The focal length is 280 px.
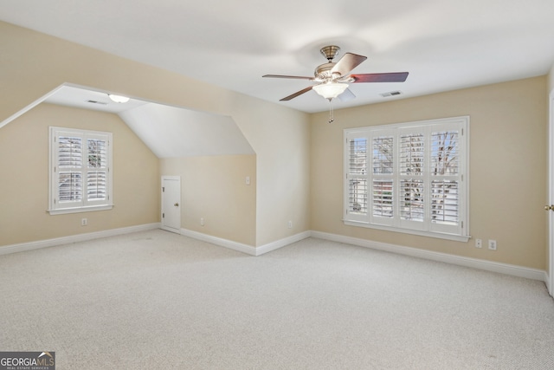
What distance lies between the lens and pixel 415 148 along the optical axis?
421 cm

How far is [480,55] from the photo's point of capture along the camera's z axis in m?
2.75

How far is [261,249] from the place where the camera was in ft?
14.6

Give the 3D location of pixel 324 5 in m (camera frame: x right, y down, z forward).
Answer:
(0.33, -1.25, 1.94)

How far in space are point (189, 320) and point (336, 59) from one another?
286 cm

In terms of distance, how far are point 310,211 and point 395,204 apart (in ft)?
5.45

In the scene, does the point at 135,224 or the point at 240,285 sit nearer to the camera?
the point at 240,285

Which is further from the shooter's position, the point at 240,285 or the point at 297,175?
the point at 297,175

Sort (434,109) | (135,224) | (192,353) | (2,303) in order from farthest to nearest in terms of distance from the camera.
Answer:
(135,224), (434,109), (2,303), (192,353)

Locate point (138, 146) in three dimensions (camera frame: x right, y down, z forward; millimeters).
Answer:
(-2965, -837, 5961)

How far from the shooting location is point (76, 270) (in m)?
3.61

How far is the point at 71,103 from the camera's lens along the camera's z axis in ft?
15.5

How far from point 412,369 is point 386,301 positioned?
3.22ft

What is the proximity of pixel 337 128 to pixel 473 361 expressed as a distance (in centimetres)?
389

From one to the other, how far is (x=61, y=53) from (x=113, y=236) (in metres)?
3.97

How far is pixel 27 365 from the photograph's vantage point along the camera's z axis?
6.31 feet

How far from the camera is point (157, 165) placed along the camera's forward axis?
6328mm

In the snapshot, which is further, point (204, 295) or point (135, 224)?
point (135, 224)

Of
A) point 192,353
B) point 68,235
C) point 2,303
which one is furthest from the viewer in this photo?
point 68,235

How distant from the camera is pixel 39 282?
3.22 m

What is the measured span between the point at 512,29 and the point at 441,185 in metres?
2.22

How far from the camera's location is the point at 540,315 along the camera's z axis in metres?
2.54

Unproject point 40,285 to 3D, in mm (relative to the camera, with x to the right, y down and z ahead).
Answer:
(-2666, 1131, 3125)
